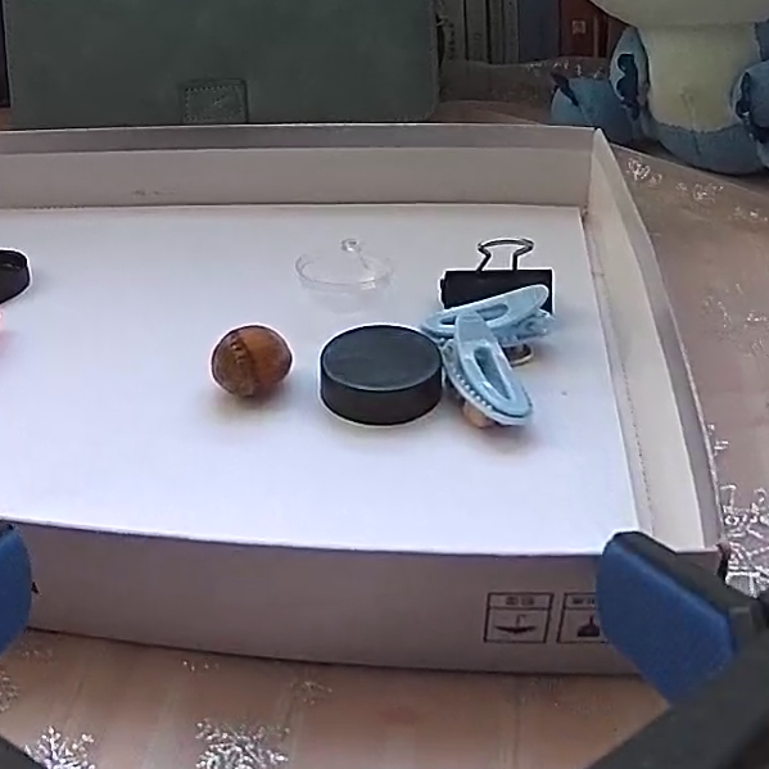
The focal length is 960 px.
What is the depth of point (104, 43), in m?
0.45
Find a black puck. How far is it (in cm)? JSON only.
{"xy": [380, 375], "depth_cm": 25.3}
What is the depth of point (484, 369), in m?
0.26
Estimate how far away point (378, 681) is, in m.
0.18
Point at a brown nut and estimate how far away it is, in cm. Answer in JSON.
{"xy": [252, 358], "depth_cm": 25.9}
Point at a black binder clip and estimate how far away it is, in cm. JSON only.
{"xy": [479, 283], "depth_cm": 28.8}
